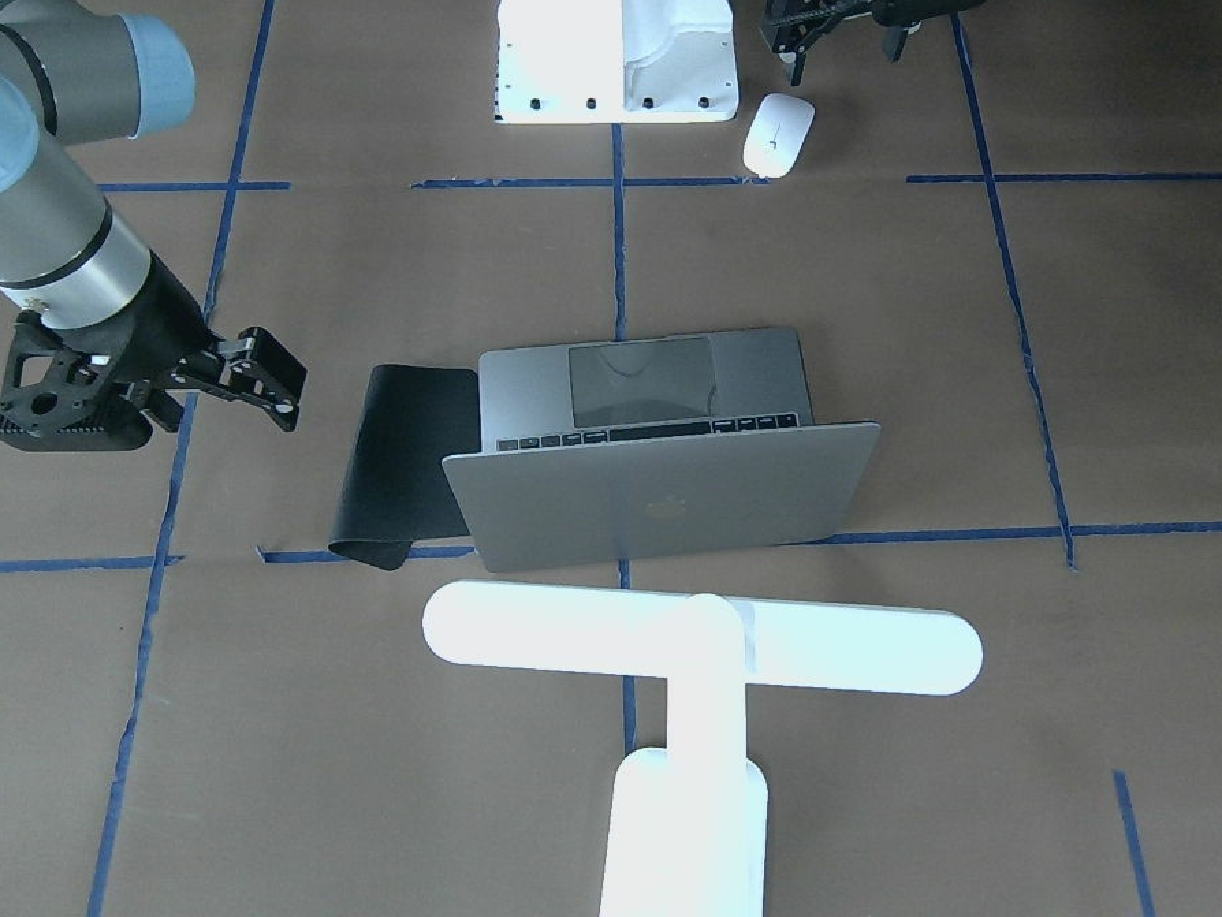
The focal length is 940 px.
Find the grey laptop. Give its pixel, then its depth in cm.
(592, 455), 65.1 cm
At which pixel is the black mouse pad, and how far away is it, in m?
(397, 492), 0.838 m
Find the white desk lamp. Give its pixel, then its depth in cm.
(686, 830), 42.3 cm
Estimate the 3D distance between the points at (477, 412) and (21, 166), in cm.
44.9
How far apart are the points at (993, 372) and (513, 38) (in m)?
0.639
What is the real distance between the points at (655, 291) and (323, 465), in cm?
35.5
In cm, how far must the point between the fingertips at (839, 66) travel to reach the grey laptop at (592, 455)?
40.2
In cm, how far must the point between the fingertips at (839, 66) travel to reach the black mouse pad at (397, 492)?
53.0
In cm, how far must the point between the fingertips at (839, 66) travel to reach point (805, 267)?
22.3
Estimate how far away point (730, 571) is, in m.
0.833
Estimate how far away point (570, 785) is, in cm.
75.3
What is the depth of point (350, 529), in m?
0.811
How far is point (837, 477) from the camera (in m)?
0.714
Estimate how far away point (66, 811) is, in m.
0.726
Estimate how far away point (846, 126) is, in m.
1.042
